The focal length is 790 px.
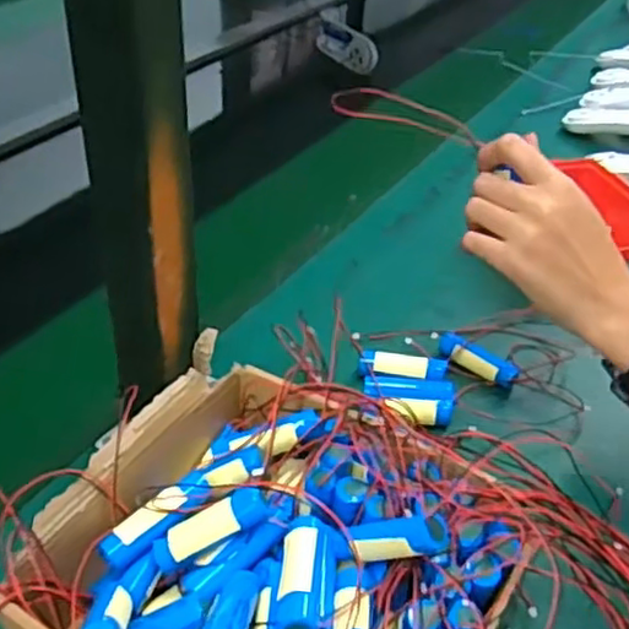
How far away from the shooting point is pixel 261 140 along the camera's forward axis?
7.834ft

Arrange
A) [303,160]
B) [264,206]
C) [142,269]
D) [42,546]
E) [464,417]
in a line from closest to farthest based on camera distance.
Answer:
[42,546], [142,269], [464,417], [264,206], [303,160]

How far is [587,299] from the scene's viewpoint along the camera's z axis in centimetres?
48.6

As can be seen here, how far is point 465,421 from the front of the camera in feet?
1.87

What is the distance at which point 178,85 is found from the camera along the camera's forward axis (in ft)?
1.39

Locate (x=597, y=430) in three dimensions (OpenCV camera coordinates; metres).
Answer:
(0.208, 0.085, 0.569)

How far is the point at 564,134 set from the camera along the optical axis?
1.02 m

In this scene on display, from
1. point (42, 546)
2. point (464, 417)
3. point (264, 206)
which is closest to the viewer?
point (42, 546)

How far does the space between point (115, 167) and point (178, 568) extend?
219 mm

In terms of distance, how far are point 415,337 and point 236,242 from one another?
230 millimetres

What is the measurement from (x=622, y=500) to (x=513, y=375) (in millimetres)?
121

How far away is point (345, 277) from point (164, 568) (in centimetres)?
37.3

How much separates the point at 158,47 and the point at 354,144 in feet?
1.93

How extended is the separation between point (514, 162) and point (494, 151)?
0.01 metres

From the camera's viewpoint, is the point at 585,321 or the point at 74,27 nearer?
the point at 74,27

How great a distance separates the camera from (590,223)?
485mm

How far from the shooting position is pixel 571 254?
485 millimetres

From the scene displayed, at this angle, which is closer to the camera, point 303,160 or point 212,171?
point 303,160

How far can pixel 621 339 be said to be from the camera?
0.48 metres

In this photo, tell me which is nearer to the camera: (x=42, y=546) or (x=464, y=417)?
(x=42, y=546)

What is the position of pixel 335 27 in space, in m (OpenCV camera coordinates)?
(0.031, -0.426, 1.178)

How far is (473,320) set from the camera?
69.0cm

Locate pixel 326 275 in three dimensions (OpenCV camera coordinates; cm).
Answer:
(1.1, -3.6, 73.3)
